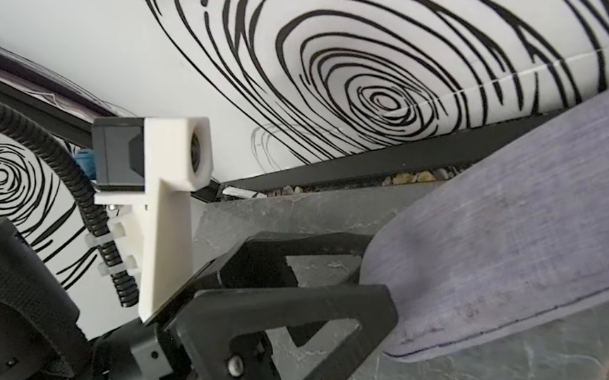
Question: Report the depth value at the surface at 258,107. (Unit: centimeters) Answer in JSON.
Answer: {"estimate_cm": 42.8}

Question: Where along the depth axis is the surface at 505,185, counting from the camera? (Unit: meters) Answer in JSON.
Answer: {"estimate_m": 0.177}

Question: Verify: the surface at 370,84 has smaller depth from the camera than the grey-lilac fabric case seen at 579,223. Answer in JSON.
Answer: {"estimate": false}

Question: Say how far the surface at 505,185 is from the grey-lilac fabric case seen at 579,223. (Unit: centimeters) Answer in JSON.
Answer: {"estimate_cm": 3.2}

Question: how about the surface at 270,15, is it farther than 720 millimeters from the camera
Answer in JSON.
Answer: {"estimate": false}

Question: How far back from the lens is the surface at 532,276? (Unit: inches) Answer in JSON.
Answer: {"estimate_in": 6.2}

